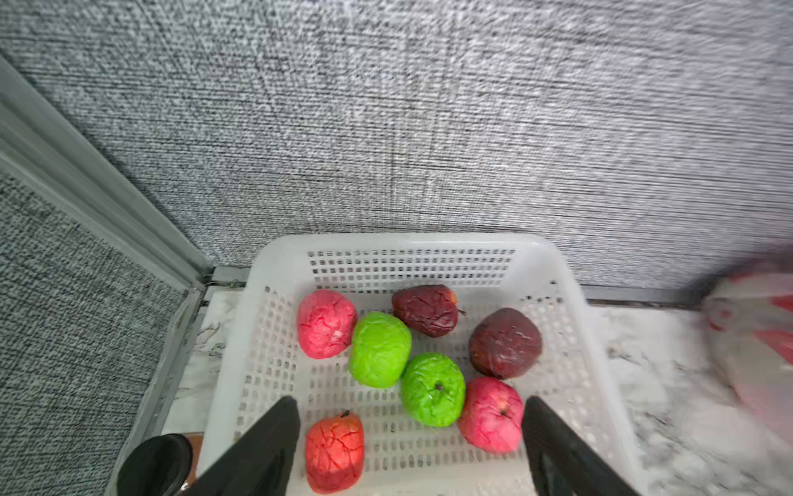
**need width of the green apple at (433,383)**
around 64 millimetres

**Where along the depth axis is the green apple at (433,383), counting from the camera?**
around 277 millimetres

